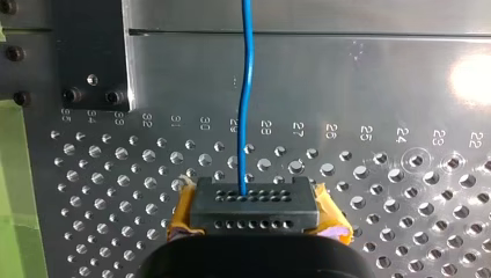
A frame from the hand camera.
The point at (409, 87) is 0.0 inches above the table.
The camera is 8.4 inches above the table.
